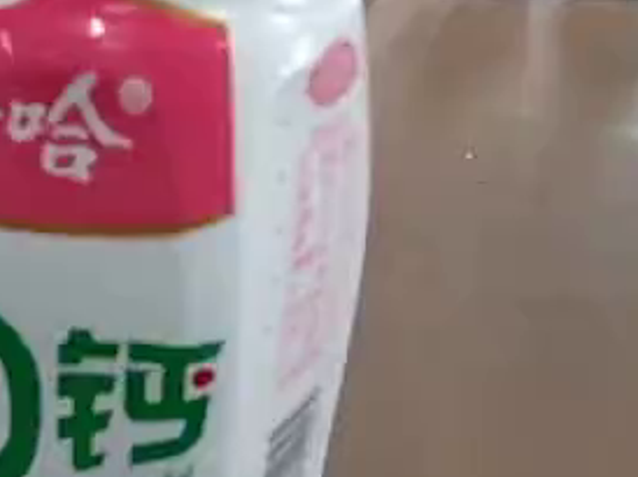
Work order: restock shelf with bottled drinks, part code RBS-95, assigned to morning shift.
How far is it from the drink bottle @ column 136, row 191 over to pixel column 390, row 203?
13.6 inches.
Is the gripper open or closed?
No gripper can be made out in this photo, so I can't tell whether it is open or closed.
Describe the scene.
A white package, likely a drink bottle, fills the left side of the photo and is cut off by the frame. It has a red panel with white Chinese writing, green lettering below, and part of a barcode near its right edge. The rest is a blurry, brownish surface with faint reflections.
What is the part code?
RBS-95
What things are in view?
A white container with a red label and green Chinese lettering is in view, in front of a plain brownish surface.
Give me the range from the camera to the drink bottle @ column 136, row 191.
3.0 inches.
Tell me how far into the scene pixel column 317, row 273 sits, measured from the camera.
3.8 inches.
